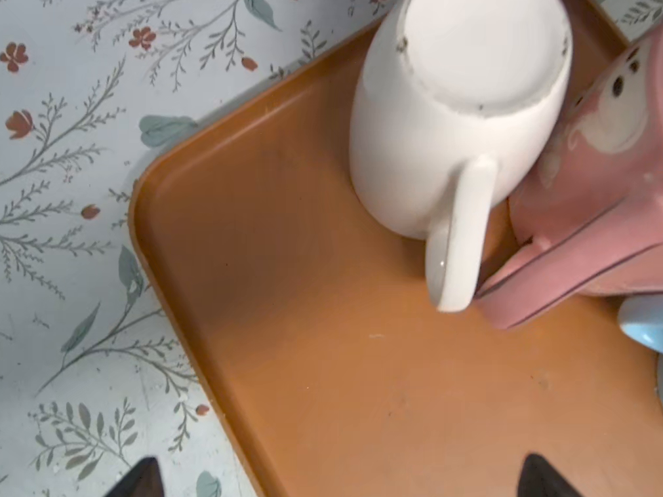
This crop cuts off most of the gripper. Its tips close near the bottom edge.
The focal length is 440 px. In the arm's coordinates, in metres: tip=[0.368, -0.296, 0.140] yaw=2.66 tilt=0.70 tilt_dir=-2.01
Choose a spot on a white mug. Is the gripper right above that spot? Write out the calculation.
White mug: pixel (452, 108)
Going straight down, the gripper lands at: (344, 406)
Gap right in the picture ≈ 0.034 m
Gap up in the picture ≈ 0.090 m
Picture right, in the arm's axes = (cos(yaw), sin(yaw)) = (cos(2.66), sin(2.66)) = (-0.886, 0.463)
Picture up, in the arm's axes = (-sin(yaw), cos(yaw)) = (-0.463, -0.886)
Move = gap right × picture right + gap up × picture up = 0.034 × (-0.886, 0.463) + 0.090 × (-0.463, -0.886) = (-0.072, -0.064) m
New position = tip + move = (0.368, -0.296) + (-0.072, -0.064) = (0.296, -0.360) m
Length of the move = √((-0.072)² + (-0.064)²) = 0.096 m
Lined up (within 0.02 m)? 0.096 ≥ 0.02, so no
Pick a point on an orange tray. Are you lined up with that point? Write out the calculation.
Orange tray: pixel (323, 380)
Going straight down, the gripper lands at: (344, 406)
Gap right in the picture ≈ -0.010 m
Gap up in the picture ≈ 0.011 m
Picture right, in the arm's axes = (cos(yaw), sin(yaw)) = (cos(2.66), sin(2.66)) = (-0.886, 0.463)
Picture up, in the arm's axes = (-sin(yaw), cos(yaw)) = (-0.463, -0.886)
Move = gap right × picture right + gap up × picture up = -0.010 × (-0.886, 0.463) + 0.011 × (-0.463, -0.886) = (0.004, -0.014) m
New position = tip + move = (0.368, -0.296) + (0.004, -0.014) = (0.372, -0.310) m
Length of the move = √(0.004² + (-0.014)²) = 0.015 m
Lined up (within 0.02 m)? 0.015 < 0.02, so yes
